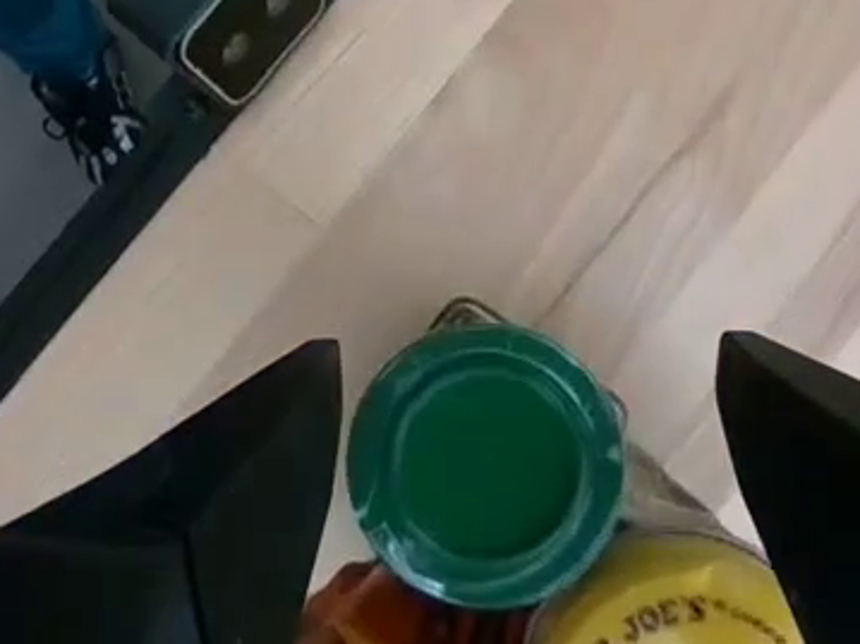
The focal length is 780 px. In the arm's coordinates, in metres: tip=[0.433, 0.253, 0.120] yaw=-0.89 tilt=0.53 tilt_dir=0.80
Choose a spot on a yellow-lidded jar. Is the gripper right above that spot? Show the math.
Yellow-lidded jar: pixel (698, 616)
Spot straight below the gripper: (523, 369)
Gap right in the image ≈ 0.026 m
Gap up in the image ≈ -0.036 m
Image right, in the arm's axes = (cos(yaw), sin(yaw)) = (cos(-0.89), sin(-0.89)) = (0.629, -0.777)
Image up, in the arm's axes = (-sin(yaw), cos(yaw)) = (0.777, 0.629)
Move = gap right * image right + gap up * image up = 0.026 * (0.629, -0.777) + (-0.036) * (0.777, 0.629) = (-0.012, -0.043) m
New position = tip + move = (0.433, 0.253) + (-0.012, -0.043) = (0.421, 0.210) m
Length of the move = sqrt((-0.012)^2 + (-0.043)^2) = 0.045 m
Lined up (within 0.02 m)? 0.045 >= 0.02, so no
